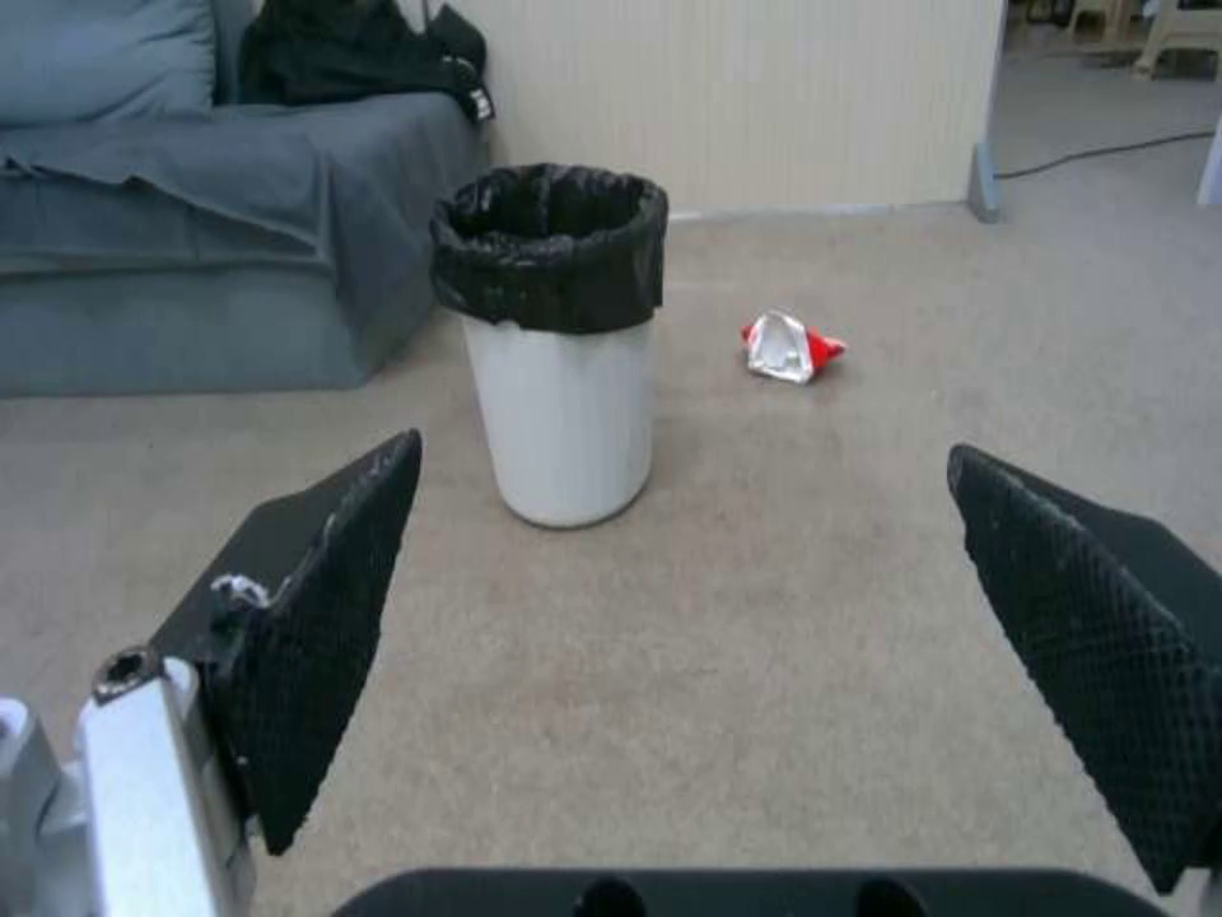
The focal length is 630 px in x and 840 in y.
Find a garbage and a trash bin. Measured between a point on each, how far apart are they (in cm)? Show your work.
Garbage: at (783, 348), depth: about 92.5 cm
Trash bin: at (545, 250), depth: about 57.2 cm
Gap across the image: about 31.3 cm
Depth gap = 92.5 - 57.2 = 35.3 cm
Distance = sqrt(gap across the image^2 + depth gap^2) = sqrt(31.3^2 + 35.3^2) = 47.2 cm
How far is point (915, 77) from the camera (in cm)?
144.3
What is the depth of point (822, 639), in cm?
57.1
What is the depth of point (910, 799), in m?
0.455
